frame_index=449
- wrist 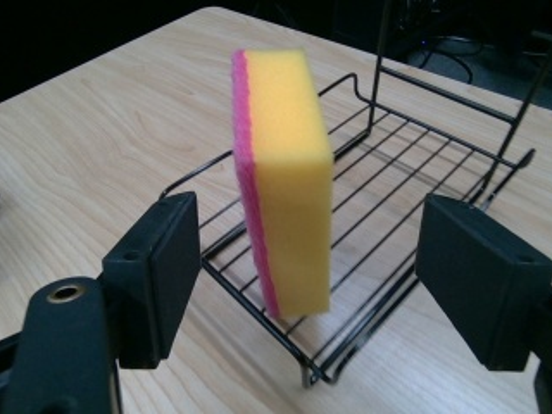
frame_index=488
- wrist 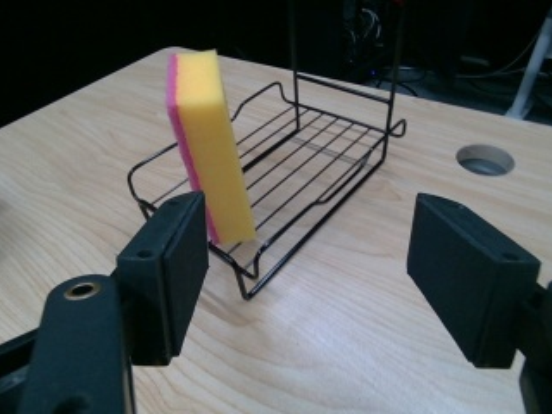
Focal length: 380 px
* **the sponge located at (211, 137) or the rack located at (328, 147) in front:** the sponge
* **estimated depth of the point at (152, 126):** 46.1 centimeters
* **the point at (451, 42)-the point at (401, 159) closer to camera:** the point at (401, 159)
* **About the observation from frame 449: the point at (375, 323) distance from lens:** 21.8 centimeters
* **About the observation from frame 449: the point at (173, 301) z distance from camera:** 8.1 centimeters
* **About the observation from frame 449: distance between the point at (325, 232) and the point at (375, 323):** 10.9 centimeters
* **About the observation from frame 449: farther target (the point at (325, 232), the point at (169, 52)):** the point at (169, 52)
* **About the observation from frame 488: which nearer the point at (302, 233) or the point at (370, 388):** the point at (370, 388)
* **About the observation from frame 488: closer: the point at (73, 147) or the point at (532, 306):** the point at (532, 306)
